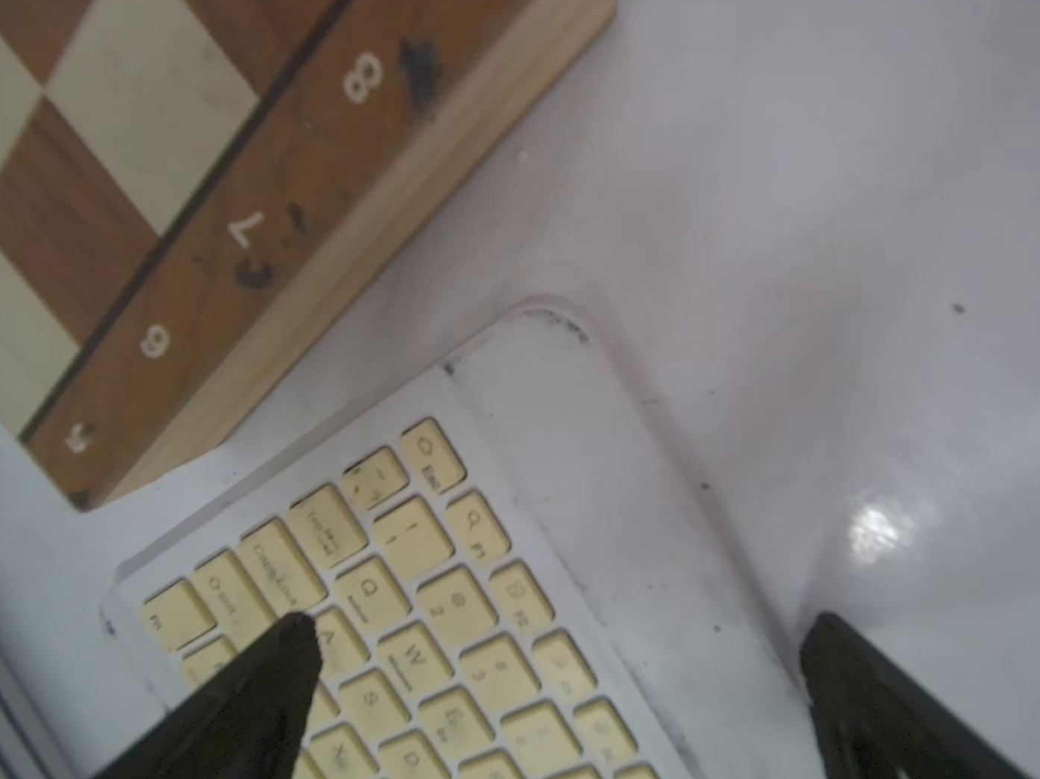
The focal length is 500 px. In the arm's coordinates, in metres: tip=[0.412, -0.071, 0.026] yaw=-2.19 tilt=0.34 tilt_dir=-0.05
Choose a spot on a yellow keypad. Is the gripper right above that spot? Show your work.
Yellow keypad: at (462, 629)
Going straight down, the gripper lands at: (572, 601)
Offset right in the picture ≈ -0.026 m
Offset up in the picture ≈ -0.010 m
Picture right, in the arm's axes = (cos(yaw), sin(yaw)) = (cos(-2.19), sin(-2.19)) = (-0.580, -0.814)
Picture up, in the arm's axes = (-sin(yaw), cos(yaw)) = (0.814, -0.580)
Move = offset right × picture right + offset up × picture up = -0.026 × (-0.580, -0.814) + (-0.010) × (0.814, -0.580) = (0.007, 0.027) m
Target = tip + move = (0.412, -0.071) + (0.007, 0.027) = (0.419, -0.044) m
Distance to move = √(0.007² + 0.027²) = 0.028 m
Lined up (within 0.02 m)? 0.028 ≥ 0.02, so no
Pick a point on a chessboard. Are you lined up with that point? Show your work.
Chessboard: at (89, 164)
Going straight down, the gripper lands at: (572, 601)
Offset right in the picture ≈ -0.070 m
Offset up in the picture ≈ 0.080 m
Picture right, in the arm's axes = (cos(yaw), sin(yaw)) = (cos(-2.19), sin(-2.19)) = (-0.580, -0.814)
Picture up, in the arm's axes = (-sin(yaw), cos(yaw)) = (0.814, -0.580)
Move = offset right × picture right + offset up × picture up = -0.070 × (-0.580, -0.814) + 0.080 × (0.814, -0.580) = (0.106, 0.011) m
Target = tip + move = (0.412, -0.071) + (0.106, 0.011) = (0.518, -0.060) m
Distance to move = √(0.106² + 0.011²) = 0.107 m
Lined up (within 0.02 m)? 0.107 ≥ 0.02, so no
